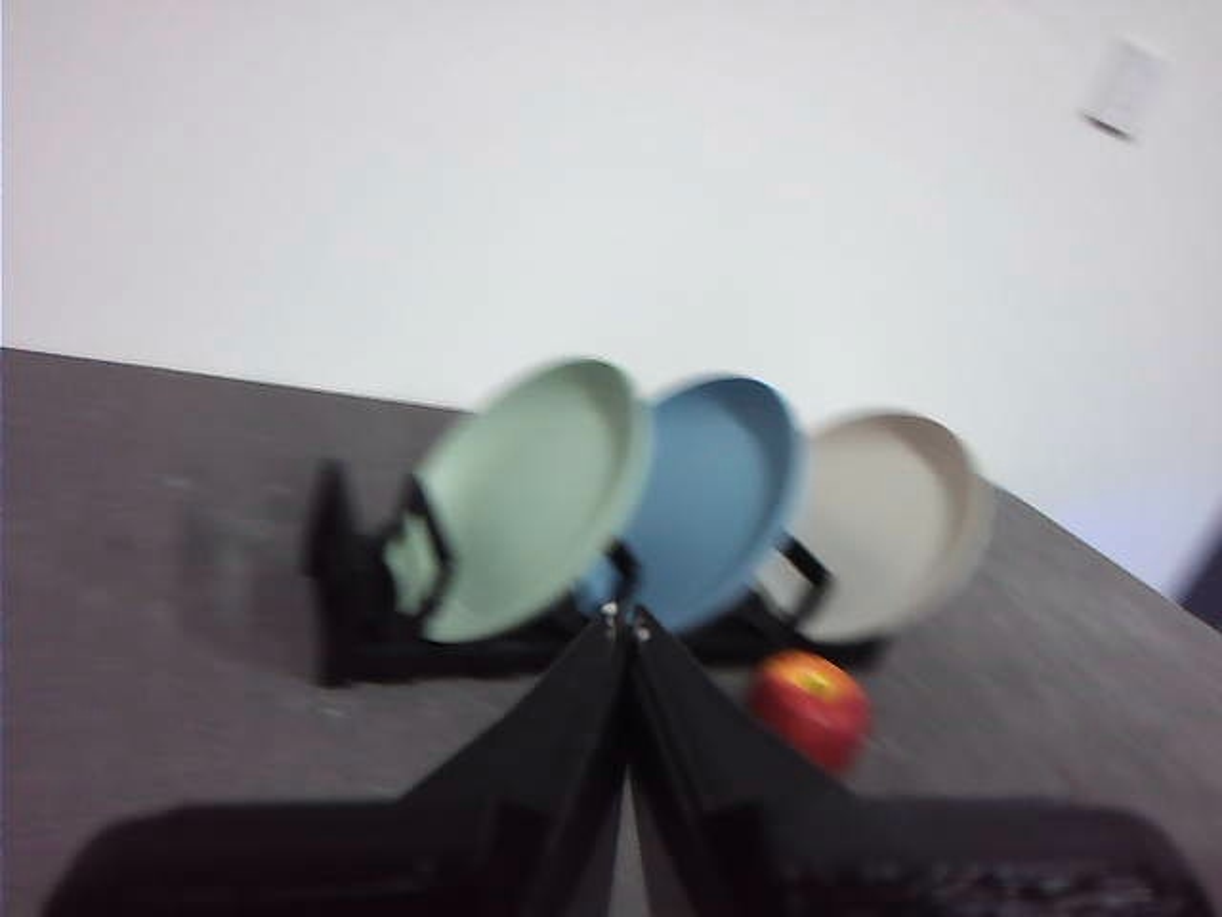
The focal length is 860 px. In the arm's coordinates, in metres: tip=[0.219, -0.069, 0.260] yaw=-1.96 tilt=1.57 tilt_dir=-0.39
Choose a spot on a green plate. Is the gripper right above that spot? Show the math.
Green plate: at (533, 493)
Going straight down, the gripper lands: below the picture
Gap right in the picture ≈ -0.015 m
Gap up in the picture ≈ 0.387 m
Picture right, in the arm's axes = (cos(yaw), sin(yaw)) = (cos(-1.96), sin(-1.96)) = (-0.379, -0.925)
Picture up, in the arm's axes = (-sin(yaw), cos(yaw)) = (0.925, -0.379)
Move = gap right × picture right + gap up × picture up = -0.015 × (-0.379, -0.925) + 0.387 × (0.925, -0.379) = (0.364, -0.133) m
New position = tip + move = (0.219, -0.069) + (0.364, -0.133) = (0.583, -0.202) m
Distance to move = √(0.364² + (-0.133)²) = 0.388 m
Lined up (within 0.02 m)? 0.388 ≥ 0.02, so no
